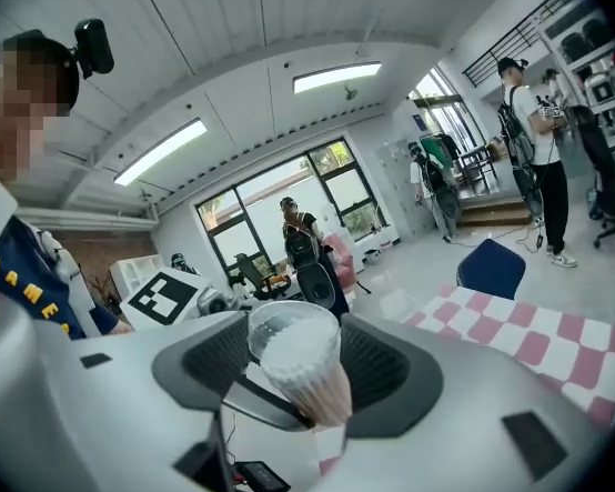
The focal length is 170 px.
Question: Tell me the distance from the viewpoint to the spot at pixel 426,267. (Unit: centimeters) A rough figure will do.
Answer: It's 206 cm away.

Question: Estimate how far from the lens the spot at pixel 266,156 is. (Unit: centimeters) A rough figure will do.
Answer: 291 cm from the camera.

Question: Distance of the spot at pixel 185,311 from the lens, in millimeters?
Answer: Estimated at 125 mm.

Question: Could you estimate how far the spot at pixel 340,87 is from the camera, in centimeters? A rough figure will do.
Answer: 201 cm or so.

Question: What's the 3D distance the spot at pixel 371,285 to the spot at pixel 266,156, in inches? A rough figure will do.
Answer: approx 116 in

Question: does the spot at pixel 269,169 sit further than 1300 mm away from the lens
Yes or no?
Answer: Yes

